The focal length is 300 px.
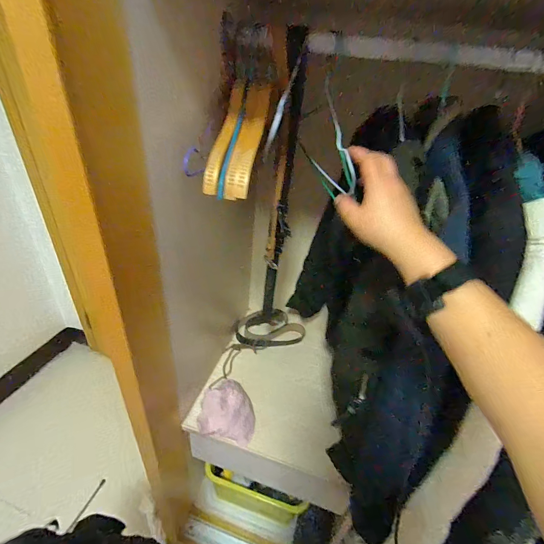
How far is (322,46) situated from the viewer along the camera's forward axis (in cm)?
51.6

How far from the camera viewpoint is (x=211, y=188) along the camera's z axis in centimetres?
48.0

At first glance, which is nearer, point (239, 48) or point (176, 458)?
point (239, 48)

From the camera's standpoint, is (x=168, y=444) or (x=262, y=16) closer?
(x=262, y=16)

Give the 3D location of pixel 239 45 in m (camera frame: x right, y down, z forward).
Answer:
(-0.057, -0.401, 0.528)

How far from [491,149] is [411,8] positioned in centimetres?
26.0

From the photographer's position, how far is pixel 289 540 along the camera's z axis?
1.06 m

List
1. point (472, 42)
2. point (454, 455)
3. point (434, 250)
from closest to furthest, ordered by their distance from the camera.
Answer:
point (434, 250) → point (472, 42) → point (454, 455)

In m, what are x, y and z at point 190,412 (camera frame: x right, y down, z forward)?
(-0.230, 0.394, 0.840)

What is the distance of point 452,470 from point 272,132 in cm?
84.3

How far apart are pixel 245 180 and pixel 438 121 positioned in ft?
1.01

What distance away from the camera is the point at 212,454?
1059 mm

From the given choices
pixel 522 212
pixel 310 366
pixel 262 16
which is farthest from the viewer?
pixel 310 366

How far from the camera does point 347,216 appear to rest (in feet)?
1.16

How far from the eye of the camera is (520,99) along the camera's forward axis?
0.47m

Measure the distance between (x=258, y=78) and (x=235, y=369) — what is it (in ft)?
2.73

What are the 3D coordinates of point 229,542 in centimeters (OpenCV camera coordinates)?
(-16.0, 101.1, 111.5)

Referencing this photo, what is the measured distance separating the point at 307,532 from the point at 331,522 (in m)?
0.12

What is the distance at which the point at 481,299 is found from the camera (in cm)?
27.2

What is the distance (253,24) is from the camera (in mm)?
511

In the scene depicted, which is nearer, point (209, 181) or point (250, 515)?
point (209, 181)

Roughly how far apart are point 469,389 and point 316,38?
0.57 meters

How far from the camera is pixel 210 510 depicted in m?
1.14
